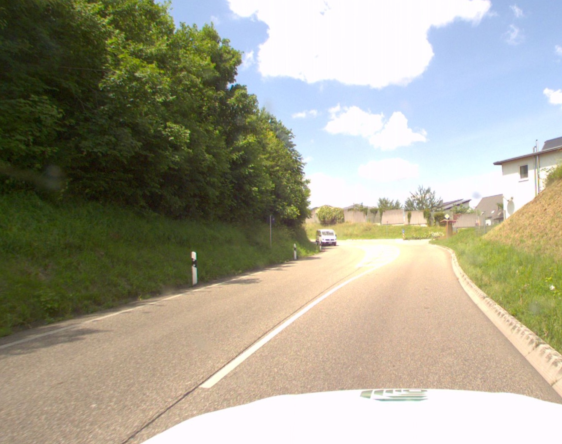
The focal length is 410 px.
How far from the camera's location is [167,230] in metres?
17.4

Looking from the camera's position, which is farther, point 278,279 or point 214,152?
point 214,152

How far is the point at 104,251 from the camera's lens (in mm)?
13041

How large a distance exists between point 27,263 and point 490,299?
9.69 meters

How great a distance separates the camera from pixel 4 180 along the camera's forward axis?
12978 mm

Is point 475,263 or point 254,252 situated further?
point 254,252

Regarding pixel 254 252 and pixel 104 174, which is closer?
pixel 104 174

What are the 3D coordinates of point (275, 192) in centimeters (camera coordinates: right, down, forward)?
(-1, -253, 3710)

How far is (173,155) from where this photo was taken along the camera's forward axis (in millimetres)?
16987

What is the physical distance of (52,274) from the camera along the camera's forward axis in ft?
34.9

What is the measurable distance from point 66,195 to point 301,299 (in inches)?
346

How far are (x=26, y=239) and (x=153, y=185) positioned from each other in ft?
22.4

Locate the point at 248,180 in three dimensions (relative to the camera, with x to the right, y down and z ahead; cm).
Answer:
(-155, -238, 2600)

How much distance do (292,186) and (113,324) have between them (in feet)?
103

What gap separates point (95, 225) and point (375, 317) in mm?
9588

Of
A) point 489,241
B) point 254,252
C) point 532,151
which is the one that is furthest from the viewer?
point 532,151

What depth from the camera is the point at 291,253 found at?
30220 mm

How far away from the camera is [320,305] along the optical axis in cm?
903

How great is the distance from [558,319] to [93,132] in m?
13.8

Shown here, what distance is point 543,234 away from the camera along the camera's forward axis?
482 inches

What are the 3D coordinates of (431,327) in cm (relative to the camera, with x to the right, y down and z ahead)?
(243, 169, 629)

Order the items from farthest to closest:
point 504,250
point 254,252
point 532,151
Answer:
point 532,151 > point 254,252 > point 504,250

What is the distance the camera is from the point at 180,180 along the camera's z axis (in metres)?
19.7
